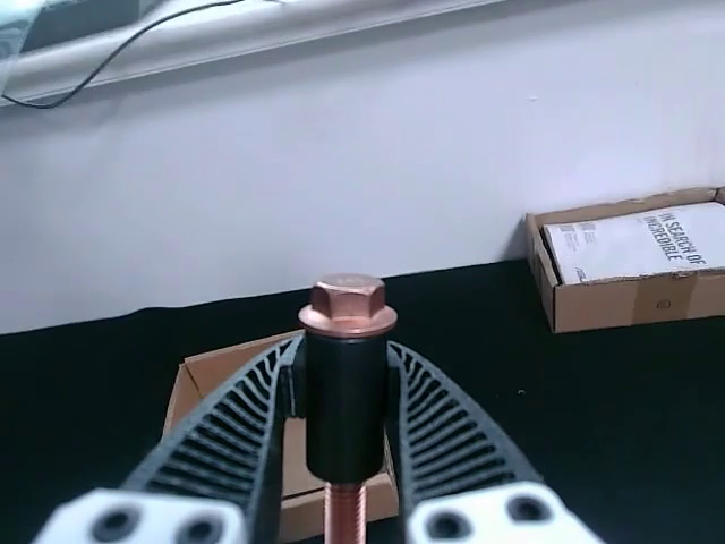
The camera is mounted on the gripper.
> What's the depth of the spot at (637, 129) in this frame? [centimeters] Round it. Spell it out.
Forty-two centimetres
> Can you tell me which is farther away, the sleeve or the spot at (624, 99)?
The spot at (624, 99)
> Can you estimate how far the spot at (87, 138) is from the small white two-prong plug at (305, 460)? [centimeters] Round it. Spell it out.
No small white two-prong plug in view
